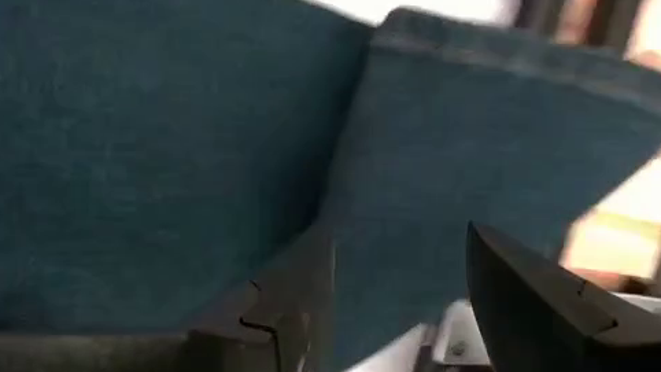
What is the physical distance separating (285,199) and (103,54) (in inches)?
3.79

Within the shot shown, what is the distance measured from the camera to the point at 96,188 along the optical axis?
0.609 ft

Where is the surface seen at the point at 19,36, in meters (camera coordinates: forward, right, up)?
(0.167, -0.115, 0.055)

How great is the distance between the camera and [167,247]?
0.656 feet

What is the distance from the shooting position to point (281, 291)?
0.074m

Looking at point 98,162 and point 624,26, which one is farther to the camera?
point 624,26

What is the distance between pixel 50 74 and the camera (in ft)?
0.564

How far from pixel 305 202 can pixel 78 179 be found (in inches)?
3.74

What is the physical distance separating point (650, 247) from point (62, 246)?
0.393 metres

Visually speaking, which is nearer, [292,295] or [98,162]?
[292,295]

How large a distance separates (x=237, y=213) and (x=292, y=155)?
0.036 metres

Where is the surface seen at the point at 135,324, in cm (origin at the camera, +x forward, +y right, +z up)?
(20.1, -8.5, -6.1)

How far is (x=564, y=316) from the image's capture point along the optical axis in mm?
68

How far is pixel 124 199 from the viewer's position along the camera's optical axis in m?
0.190

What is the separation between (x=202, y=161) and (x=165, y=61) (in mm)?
44

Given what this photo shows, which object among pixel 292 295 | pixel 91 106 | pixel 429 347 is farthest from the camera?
pixel 429 347

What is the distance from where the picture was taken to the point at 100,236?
0.625ft

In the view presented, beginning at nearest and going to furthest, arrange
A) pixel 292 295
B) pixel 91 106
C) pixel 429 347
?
pixel 292 295
pixel 91 106
pixel 429 347

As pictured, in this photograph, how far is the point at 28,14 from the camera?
16.6cm

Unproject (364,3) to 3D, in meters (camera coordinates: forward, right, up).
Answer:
(0.214, 0.017, 0.090)

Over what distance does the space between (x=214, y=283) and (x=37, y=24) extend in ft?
0.411

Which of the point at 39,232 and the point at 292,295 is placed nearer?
the point at 292,295

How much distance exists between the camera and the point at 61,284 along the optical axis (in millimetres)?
188
